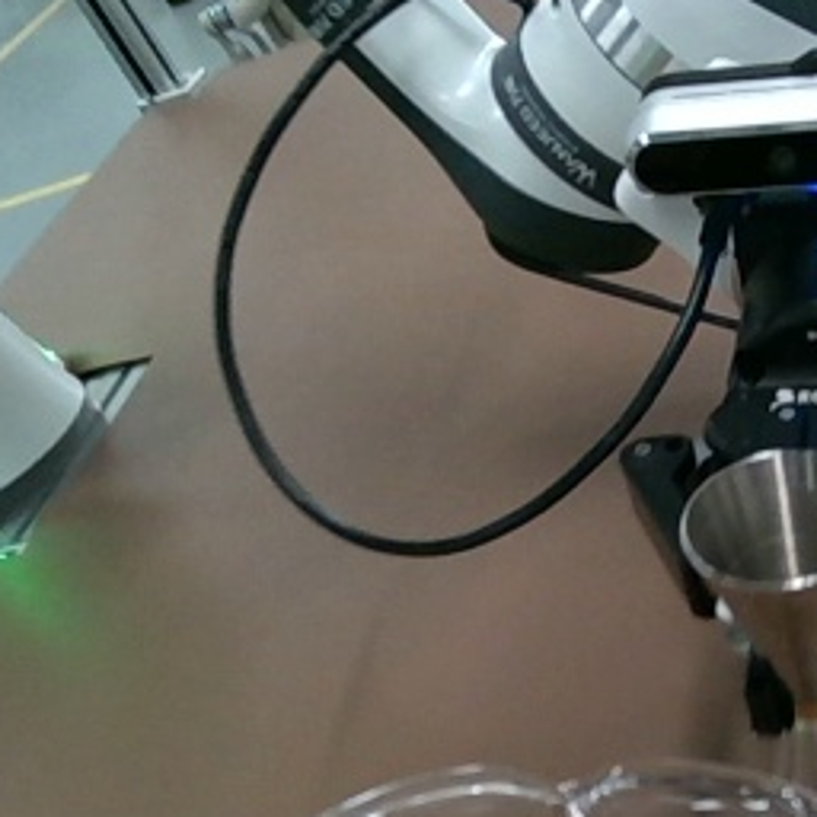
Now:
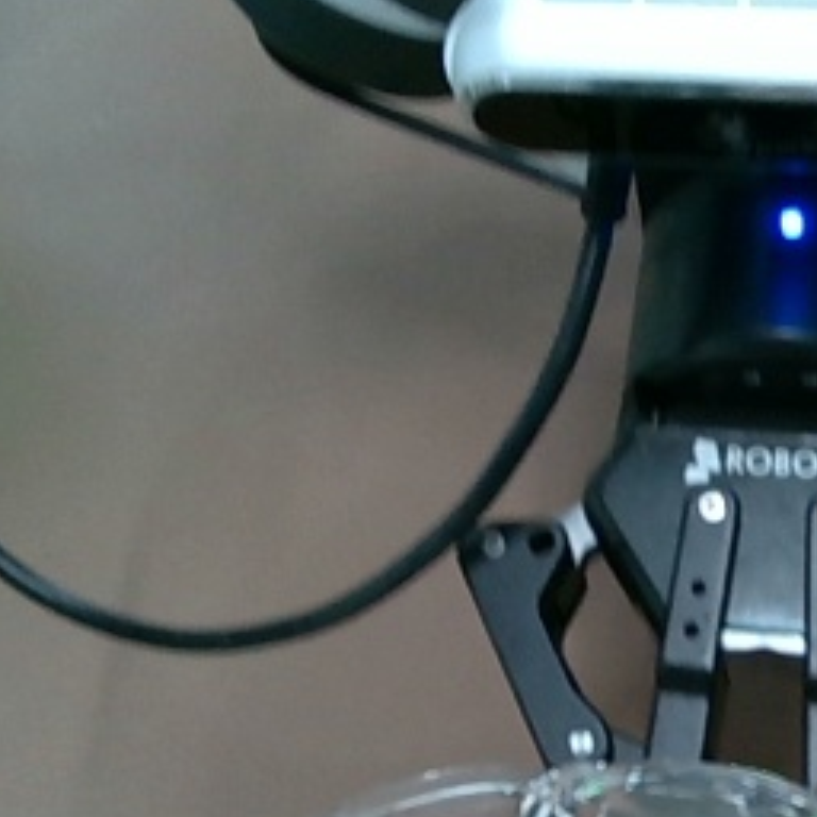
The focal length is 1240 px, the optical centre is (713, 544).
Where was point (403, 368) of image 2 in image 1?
[498, 641]
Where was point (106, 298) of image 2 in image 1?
[270, 598]
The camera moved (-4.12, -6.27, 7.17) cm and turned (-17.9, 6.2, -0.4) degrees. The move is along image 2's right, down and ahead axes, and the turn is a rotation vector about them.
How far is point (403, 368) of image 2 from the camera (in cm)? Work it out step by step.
Match in image 1: (498, 641)
Lens distortion: small
With the camera's turn undone = (498, 641) rotated by (17.9, -6.2, 0.4) degrees = (349, 243)
Parallax in y = 243 − 368 = -125 px
Pixels from centre = 243 − 544 = -301 px
Depth = (focal length × move down − pixels from centre × move ahead) ÷ parallax = (1240 × (-6.27) − (-301) × 7.17) ÷ (-125) = (-7774.8 − (-2158.17)) ÷ (-125) = -5616.63 ÷ (-125) = 44.9 cm
